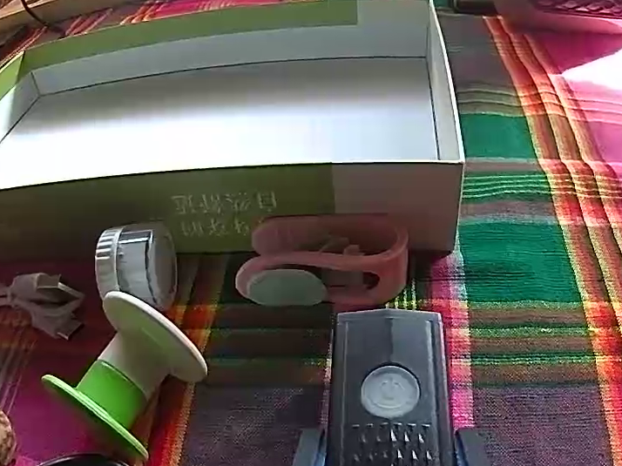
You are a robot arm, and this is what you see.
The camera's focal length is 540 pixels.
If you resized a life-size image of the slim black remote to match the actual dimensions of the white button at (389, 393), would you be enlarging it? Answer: No.
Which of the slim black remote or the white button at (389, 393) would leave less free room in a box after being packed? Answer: The slim black remote.
